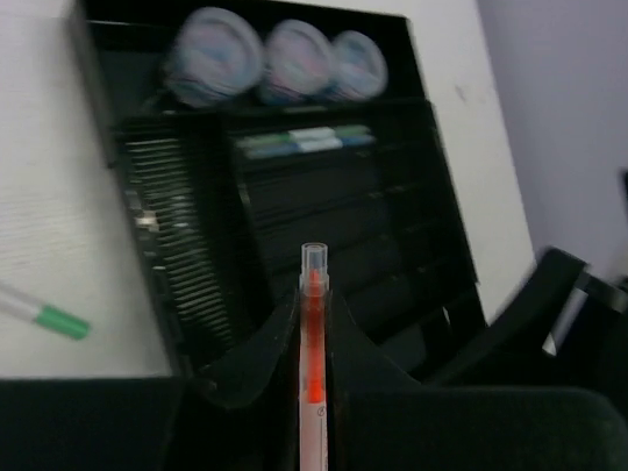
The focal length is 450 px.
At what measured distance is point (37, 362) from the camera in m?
0.279

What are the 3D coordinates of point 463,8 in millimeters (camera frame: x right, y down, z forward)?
(215, -326, 644)

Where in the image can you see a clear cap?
[312, 392]

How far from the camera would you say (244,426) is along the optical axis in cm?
6.7

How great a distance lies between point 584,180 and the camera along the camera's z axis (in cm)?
63.8

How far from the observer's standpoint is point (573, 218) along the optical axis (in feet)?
2.159

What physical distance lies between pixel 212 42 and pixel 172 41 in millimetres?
51

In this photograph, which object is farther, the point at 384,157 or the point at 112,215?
the point at 384,157

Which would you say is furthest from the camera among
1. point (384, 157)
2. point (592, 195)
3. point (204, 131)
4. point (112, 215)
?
point (592, 195)

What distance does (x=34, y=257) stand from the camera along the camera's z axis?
0.286 m

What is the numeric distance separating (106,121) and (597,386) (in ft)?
0.991

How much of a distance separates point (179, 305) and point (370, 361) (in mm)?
270

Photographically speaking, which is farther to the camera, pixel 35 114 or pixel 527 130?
pixel 527 130

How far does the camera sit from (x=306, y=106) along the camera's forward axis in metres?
0.381

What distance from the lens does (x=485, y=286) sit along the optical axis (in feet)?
1.902

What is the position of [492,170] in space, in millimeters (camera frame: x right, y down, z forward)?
(254, -92, 633)

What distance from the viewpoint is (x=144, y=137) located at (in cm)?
32.3

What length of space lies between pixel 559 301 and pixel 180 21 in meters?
0.324
